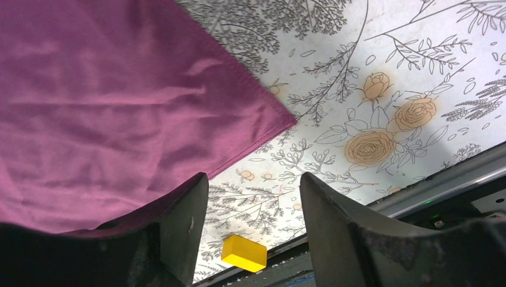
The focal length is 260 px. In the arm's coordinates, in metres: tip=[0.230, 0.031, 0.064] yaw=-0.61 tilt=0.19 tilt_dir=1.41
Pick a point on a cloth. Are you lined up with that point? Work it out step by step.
Cloth: pixel (136, 110)
Where the gripper would land: (261, 119)
Error right in the image ≈ -0.096 m
Error up in the image ≈ 0.005 m
Image right, in the arm's axes = (cos(yaw), sin(yaw)) = (cos(-0.61), sin(-0.61)) = (0.820, -0.573)
Image up, in the arm's axes = (-sin(yaw), cos(yaw)) = (0.573, 0.820)
Move = error right × image right + error up × image up = -0.096 × (0.820, -0.573) + 0.005 × (0.573, 0.820) = (-0.076, 0.059) m
New position = tip + move = (0.230, 0.031) + (-0.076, 0.059) = (0.154, 0.090) m
Length of the move = √((-0.076)² + 0.059²) = 0.096 m
Lined up (within 0.02 m)? 0.096 ≥ 0.02, so no
